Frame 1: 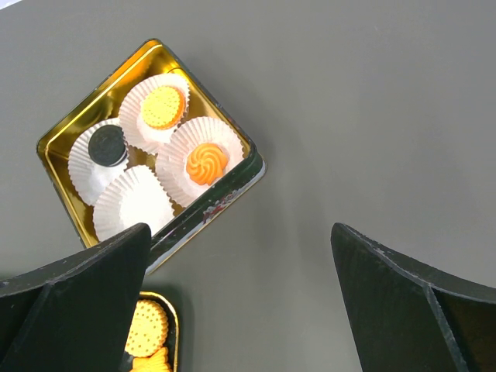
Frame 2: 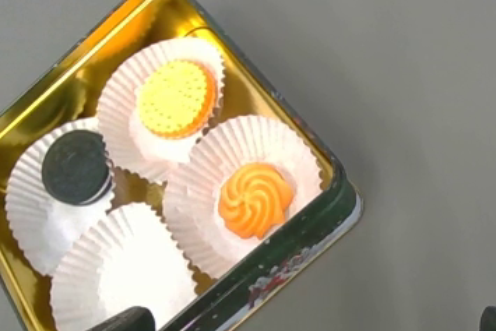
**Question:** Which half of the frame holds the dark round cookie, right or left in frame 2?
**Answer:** left

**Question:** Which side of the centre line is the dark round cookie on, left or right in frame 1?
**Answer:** left

